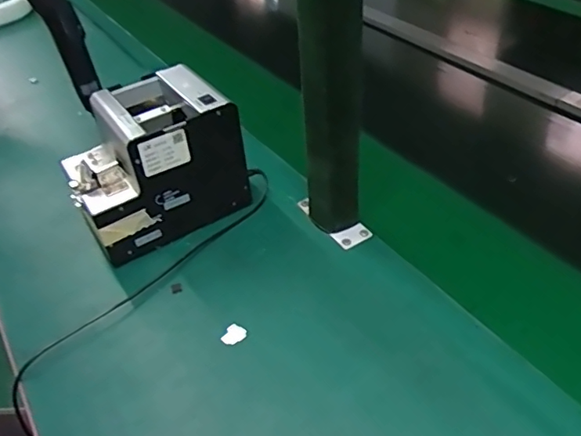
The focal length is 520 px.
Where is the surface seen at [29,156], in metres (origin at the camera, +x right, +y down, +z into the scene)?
(-0.377, -0.088, 0.755)

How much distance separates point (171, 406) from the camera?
458 millimetres

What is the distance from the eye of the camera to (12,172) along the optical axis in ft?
2.39

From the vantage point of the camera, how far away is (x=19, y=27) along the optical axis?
112.1 cm

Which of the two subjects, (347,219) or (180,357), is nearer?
(180,357)

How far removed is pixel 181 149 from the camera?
0.55m

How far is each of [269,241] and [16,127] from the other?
0.47m

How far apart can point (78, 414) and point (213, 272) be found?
191mm

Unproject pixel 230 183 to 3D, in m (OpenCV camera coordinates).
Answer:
(-0.070, -0.040, 0.611)

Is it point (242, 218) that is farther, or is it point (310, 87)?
point (242, 218)

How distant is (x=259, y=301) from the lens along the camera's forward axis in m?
0.54

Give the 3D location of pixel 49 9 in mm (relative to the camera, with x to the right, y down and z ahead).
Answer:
(-272, -235, 593)

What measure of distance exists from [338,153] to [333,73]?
0.271ft

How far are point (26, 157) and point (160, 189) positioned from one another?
311mm

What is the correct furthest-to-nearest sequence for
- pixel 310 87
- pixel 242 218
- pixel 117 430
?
pixel 242 218, pixel 310 87, pixel 117 430

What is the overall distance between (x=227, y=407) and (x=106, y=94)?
37.6 cm

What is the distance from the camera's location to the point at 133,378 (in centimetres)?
48.0

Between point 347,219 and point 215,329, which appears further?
point 347,219

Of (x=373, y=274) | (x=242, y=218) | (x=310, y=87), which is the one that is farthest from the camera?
(x=242, y=218)

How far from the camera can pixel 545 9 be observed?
1213mm

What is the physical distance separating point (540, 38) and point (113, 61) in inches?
39.62

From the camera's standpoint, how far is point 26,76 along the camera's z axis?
908 millimetres

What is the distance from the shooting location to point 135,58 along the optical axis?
1178 millimetres
